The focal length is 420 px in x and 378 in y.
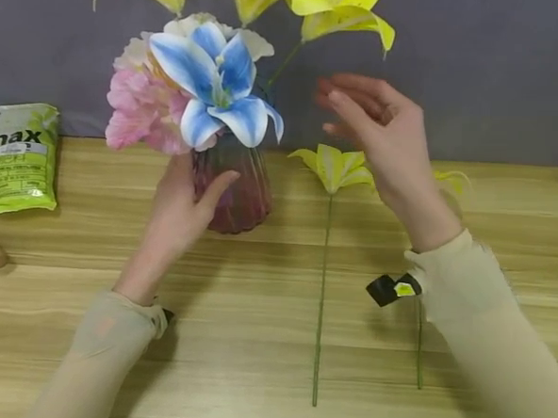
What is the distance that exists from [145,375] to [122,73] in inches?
13.35

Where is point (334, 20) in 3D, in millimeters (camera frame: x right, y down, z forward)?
(44, -165, 333)

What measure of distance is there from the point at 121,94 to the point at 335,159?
31.4 cm

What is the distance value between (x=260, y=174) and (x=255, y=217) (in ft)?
0.201

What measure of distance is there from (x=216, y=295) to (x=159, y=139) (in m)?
0.234

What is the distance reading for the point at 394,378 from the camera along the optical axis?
1.530ft

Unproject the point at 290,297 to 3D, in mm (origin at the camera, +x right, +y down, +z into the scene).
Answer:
(14, 117, 513)

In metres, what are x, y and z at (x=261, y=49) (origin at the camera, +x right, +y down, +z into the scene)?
(-0.017, -0.166, 0.393)

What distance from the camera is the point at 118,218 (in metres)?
0.575

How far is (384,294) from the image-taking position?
41.4 centimetres

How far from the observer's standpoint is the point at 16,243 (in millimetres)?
540

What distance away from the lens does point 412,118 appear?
371mm

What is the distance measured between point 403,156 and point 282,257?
0.776 ft

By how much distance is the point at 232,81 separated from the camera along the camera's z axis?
1.145 ft

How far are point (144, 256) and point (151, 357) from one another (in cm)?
14.7

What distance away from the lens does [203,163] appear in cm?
47.3

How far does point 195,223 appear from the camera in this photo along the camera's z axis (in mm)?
423

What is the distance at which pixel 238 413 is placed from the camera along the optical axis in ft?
1.436
